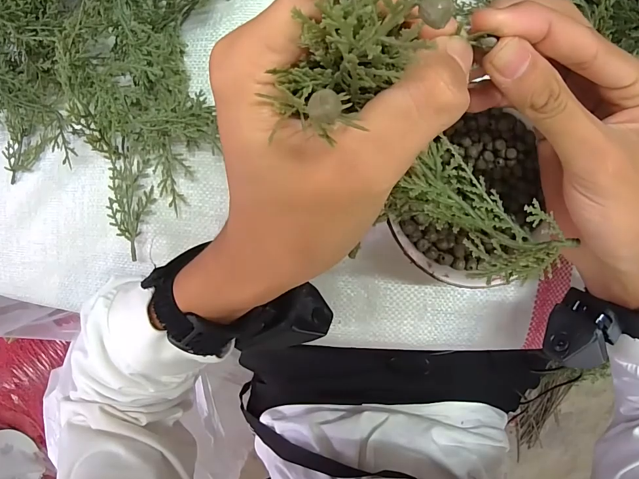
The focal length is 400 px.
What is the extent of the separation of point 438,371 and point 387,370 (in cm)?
6.6

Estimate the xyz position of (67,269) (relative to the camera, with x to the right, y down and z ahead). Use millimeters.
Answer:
(-212, 26, 289)

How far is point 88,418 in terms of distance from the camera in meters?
0.238

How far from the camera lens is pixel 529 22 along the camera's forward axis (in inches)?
3.98

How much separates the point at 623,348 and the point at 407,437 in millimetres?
263

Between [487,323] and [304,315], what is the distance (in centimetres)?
14.3

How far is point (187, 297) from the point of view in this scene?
0.181m

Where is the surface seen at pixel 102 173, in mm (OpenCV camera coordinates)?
(-169, -49, 277)

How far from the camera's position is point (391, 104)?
0.102 meters

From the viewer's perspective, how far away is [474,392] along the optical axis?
467 mm

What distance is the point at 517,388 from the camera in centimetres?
48.3

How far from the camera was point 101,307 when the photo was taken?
228 mm

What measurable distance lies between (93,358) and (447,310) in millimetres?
248

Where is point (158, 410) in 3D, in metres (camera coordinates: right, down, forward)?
(-0.132, 0.138, 0.287)

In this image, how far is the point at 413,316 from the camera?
275 millimetres

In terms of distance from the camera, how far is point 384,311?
0.904 ft
